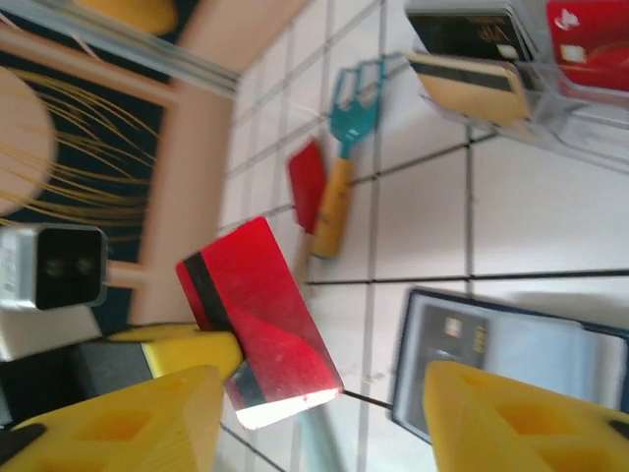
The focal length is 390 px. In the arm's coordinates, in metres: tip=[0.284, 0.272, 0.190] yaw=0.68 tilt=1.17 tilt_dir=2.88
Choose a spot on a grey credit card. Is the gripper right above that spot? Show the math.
Grey credit card: pixel (446, 339)
Going straight down, the gripper lands at: (610, 381)
Gap right in the image: about -0.088 m
Gap up in the image: about 0.030 m
Image right, in the arm's axes = (cos(yaw), sin(yaw)) = (cos(0.68), sin(0.68)) = (0.778, 0.629)
Image up, in the arm's axes = (-sin(yaw), cos(yaw)) = (-0.629, 0.778)
Move = gap right * image right + gap up * image up = -0.088 * (0.778, 0.629) + 0.030 * (-0.629, 0.778) = (-0.087, -0.032) m
Goal = tip + move = (0.284, 0.272) + (-0.087, -0.032) = (0.197, 0.240) m
Distance to move = sqrt((-0.087)^2 + (-0.032)^2) = 0.093 m
Lined up (within 0.02 m)? 0.093 >= 0.02, so no
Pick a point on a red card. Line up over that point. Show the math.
Red card: pixel (260, 315)
Going straight down, the gripper lands at: (610, 381)
Gap right in the image: about -0.074 m
Gap up in the image: about 0.031 m
Image right, in the arm's axes = (cos(yaw), sin(yaw)) = (cos(0.68), sin(0.68)) = (0.778, 0.629)
Image up, in the arm's axes = (-sin(yaw), cos(yaw)) = (-0.629, 0.778)
Move = gap right * image right + gap up * image up = -0.074 * (0.778, 0.629) + 0.031 * (-0.629, 0.778) = (-0.077, -0.022) m
Goal = tip + move = (0.284, 0.272) + (-0.077, -0.022) = (0.207, 0.250) m
Distance to move = sqrt((-0.077)^2 + (-0.022)^2) = 0.080 m
Lined up to begin with (within 0.02 m)? 0.080 >= 0.02, so no
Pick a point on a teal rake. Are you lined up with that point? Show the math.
Teal rake: pixel (345, 147)
Going straight down, the gripper lands at: (610, 381)
Gap right in the image: about -0.168 m
Gap up in the image: about 0.223 m
Image right, in the arm's axes = (cos(yaw), sin(yaw)) = (cos(0.68), sin(0.68)) = (0.778, 0.629)
Image up, in the arm's axes = (-sin(yaw), cos(yaw)) = (-0.629, 0.778)
Move = gap right * image right + gap up * image up = -0.168 * (0.778, 0.629) + 0.223 * (-0.629, 0.778) = (-0.271, 0.068) m
Goal = tip + move = (0.284, 0.272) + (-0.271, 0.068) = (0.013, 0.340) m
Distance to move = sqrt((-0.271)^2 + 0.068^2) = 0.279 m
Lined up (within 0.02 m)? 0.279 >= 0.02, so no
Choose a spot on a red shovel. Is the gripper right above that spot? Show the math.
Red shovel: pixel (308, 182)
Going straight down, the gripper lands at: (610, 381)
Gap right in the image: about -0.242 m
Gap up in the image: about 0.222 m
Image right, in the arm's axes = (cos(yaw), sin(yaw)) = (cos(0.68), sin(0.68)) = (0.778, 0.629)
Image up, in the arm's axes = (-sin(yaw), cos(yaw)) = (-0.629, 0.778)
Move = gap right * image right + gap up * image up = -0.242 * (0.778, 0.629) + 0.222 * (-0.629, 0.778) = (-0.328, 0.020) m
Goal = tip + move = (0.284, 0.272) + (-0.328, 0.020) = (-0.044, 0.292) m
Distance to move = sqrt((-0.328)^2 + 0.020^2) = 0.329 m
Lined up (within 0.02 m)? 0.329 >= 0.02, so no
